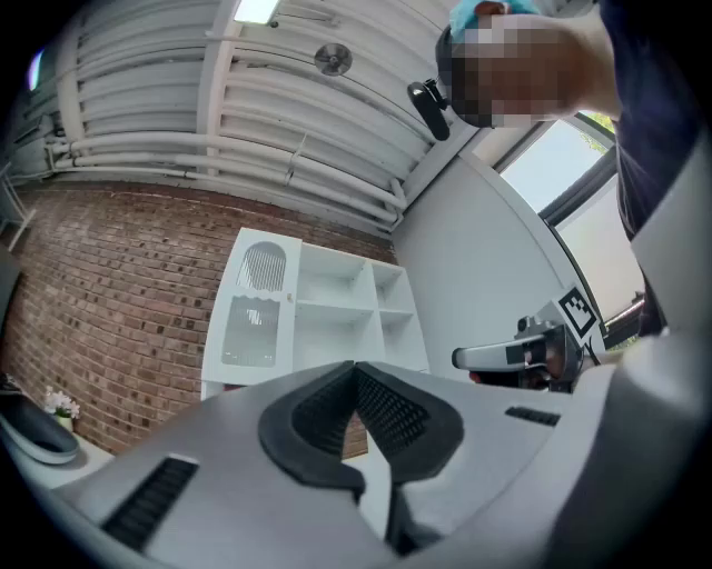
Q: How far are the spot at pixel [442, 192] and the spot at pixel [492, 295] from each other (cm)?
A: 95.8
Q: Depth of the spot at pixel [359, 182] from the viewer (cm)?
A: 115.1
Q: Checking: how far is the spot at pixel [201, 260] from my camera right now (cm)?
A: 78.9
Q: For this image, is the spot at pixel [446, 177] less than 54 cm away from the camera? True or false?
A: false
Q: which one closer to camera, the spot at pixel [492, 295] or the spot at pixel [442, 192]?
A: spot at pixel [492, 295]
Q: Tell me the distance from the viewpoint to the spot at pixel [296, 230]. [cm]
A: 124.2
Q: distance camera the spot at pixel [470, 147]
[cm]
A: 98.2
